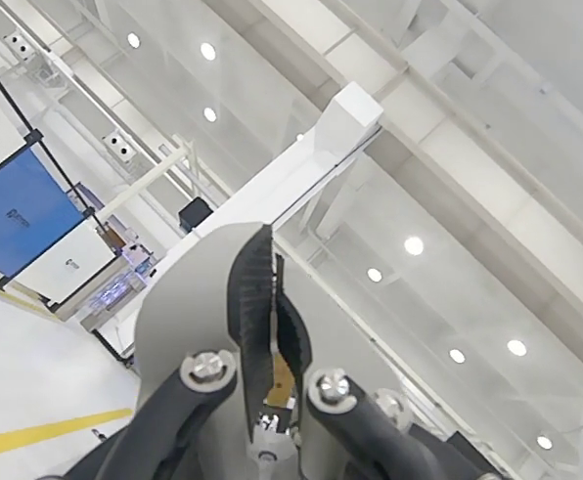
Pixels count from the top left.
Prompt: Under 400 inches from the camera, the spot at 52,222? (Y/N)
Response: Y.

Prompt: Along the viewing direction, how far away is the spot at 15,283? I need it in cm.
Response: 467.5 centimeters.

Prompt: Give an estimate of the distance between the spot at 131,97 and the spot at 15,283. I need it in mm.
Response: 3561 millimeters.

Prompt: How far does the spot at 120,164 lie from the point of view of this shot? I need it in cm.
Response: 691.4 centimeters.

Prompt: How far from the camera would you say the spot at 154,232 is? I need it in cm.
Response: 692.0 centimeters.

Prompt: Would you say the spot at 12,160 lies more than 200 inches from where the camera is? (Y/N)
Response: N.

